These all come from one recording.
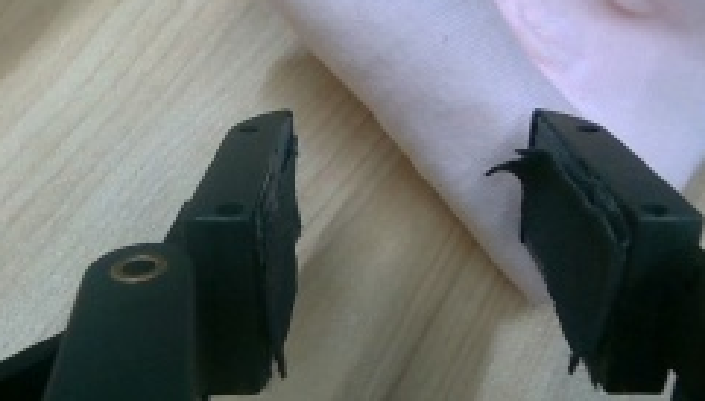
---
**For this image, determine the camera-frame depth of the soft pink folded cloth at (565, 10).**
4.7 inches

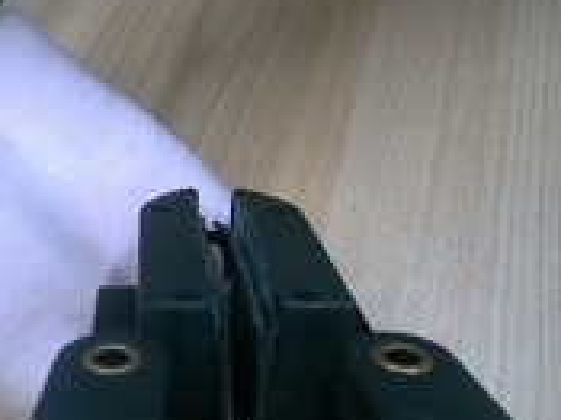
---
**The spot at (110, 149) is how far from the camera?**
4.4 inches

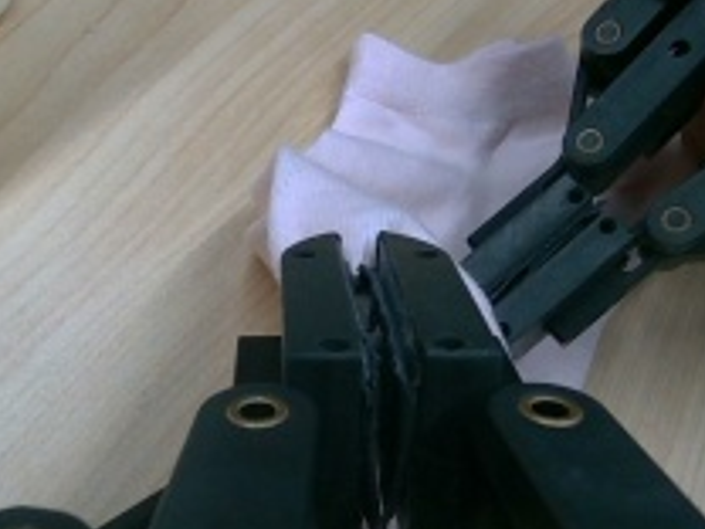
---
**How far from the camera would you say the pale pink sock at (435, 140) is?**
8.0 inches

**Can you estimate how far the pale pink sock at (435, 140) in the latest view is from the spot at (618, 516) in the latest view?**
6.0 inches

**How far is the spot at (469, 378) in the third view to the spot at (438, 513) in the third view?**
0.7 inches

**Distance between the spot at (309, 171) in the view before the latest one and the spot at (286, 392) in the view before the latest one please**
2.9 inches

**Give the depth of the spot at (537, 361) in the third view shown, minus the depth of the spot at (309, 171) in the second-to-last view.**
1.0 inches

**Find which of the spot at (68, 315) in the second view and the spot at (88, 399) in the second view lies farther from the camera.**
the spot at (68, 315) in the second view

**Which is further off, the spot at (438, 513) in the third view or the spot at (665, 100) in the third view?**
the spot at (665, 100) in the third view

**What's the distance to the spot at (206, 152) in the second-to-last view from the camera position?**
5.7 inches

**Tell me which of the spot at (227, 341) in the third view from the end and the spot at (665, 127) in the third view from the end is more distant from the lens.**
the spot at (665, 127) in the third view from the end

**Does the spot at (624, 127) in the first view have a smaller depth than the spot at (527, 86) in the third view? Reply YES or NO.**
YES

